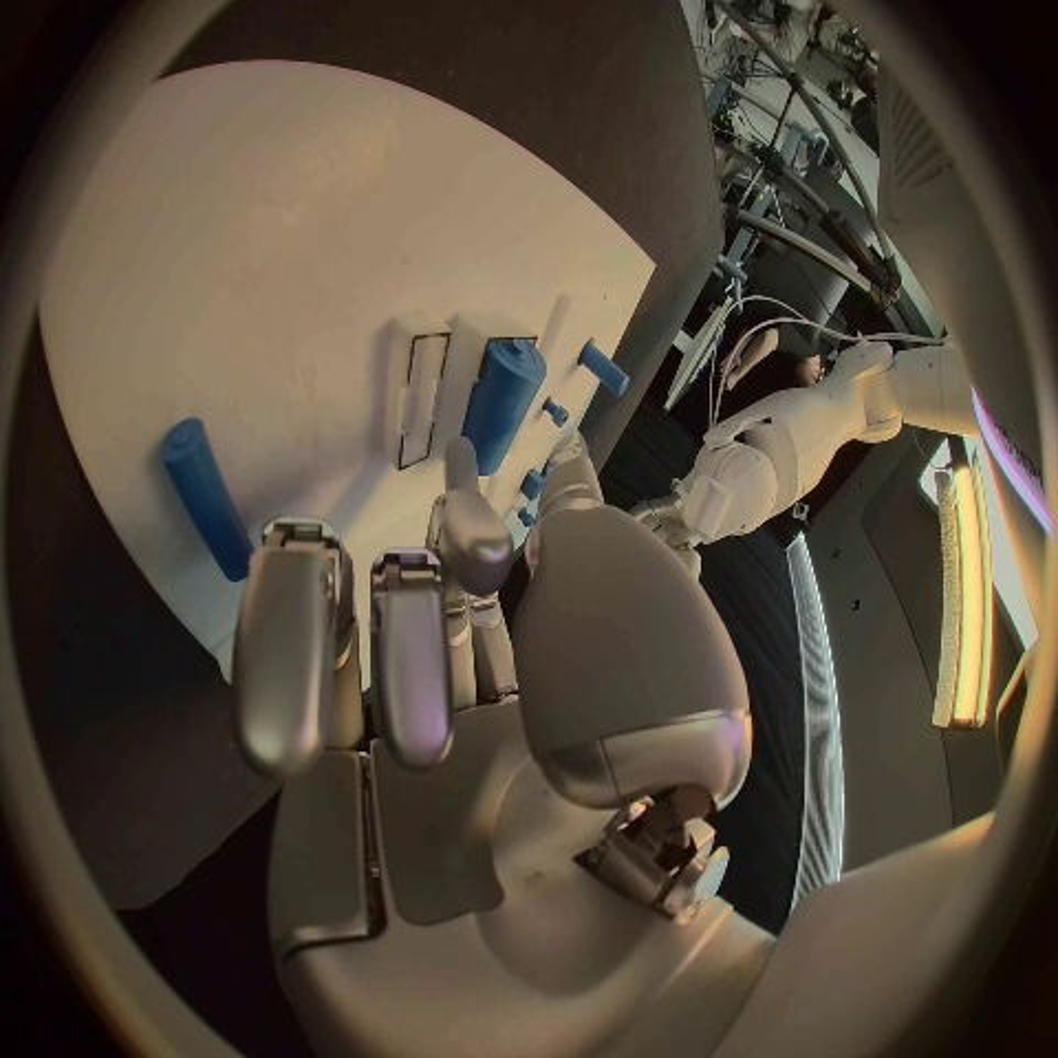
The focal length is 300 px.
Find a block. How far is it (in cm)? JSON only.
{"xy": [503, 402], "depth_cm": 13.3}
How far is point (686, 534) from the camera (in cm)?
32.5
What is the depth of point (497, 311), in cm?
13.5
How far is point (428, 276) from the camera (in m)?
0.095
